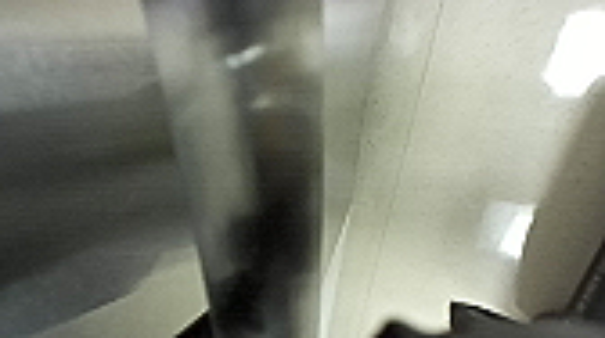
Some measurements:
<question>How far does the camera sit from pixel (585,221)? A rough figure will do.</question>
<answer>29 inches</answer>
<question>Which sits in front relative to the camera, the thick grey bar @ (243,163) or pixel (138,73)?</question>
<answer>The thick grey bar @ (243,163)</answer>
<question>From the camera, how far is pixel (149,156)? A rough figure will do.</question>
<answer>5 inches</answer>
